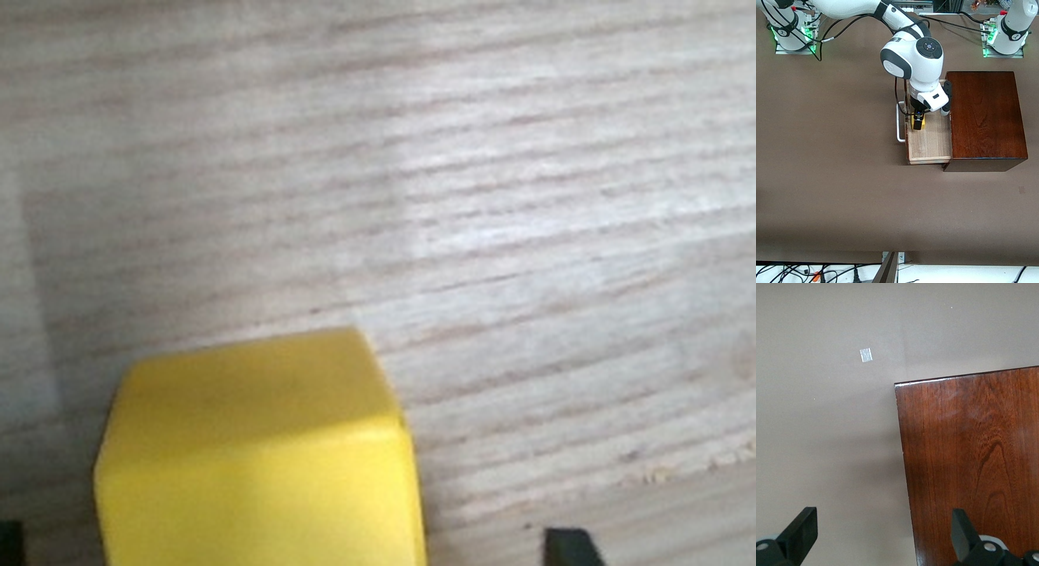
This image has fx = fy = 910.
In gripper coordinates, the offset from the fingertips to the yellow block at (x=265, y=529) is 0.3 centimeters left, 1.5 centimeters up and 2.3 centimeters back.
